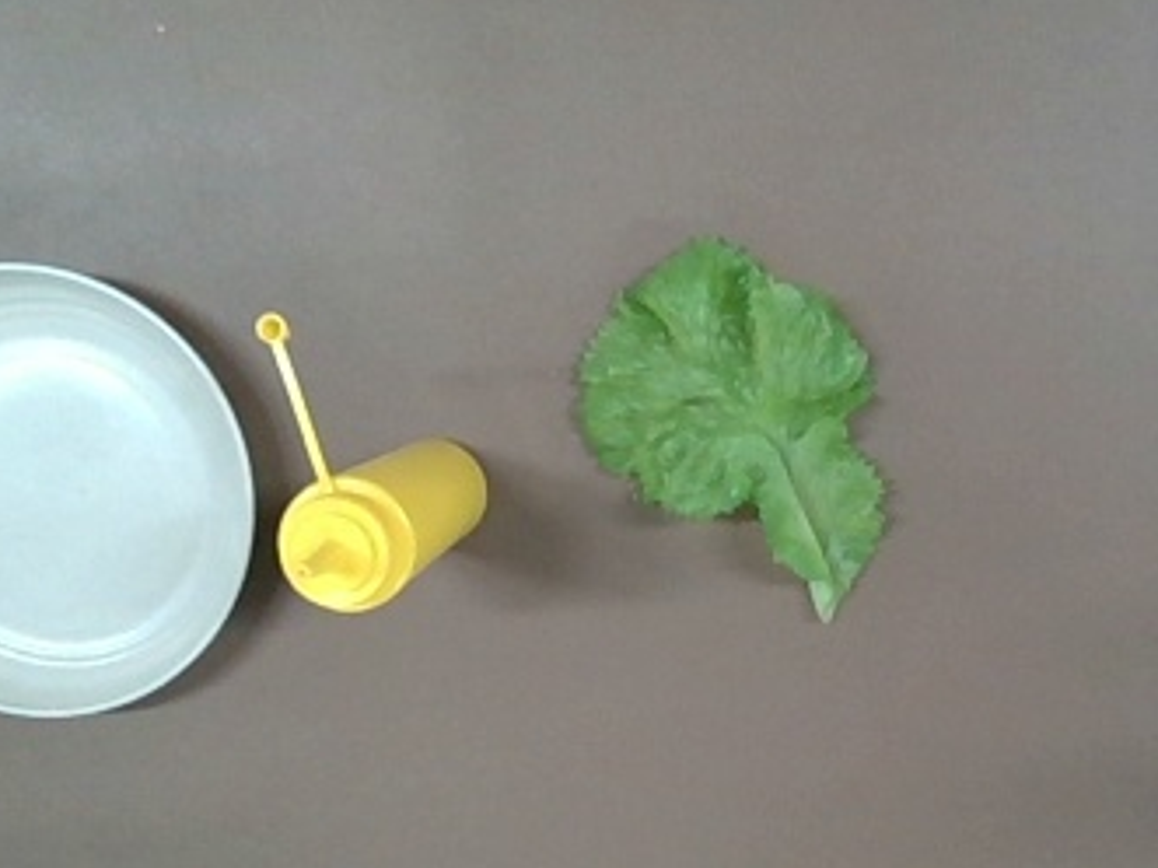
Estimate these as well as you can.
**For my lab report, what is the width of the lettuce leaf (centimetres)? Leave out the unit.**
14.1

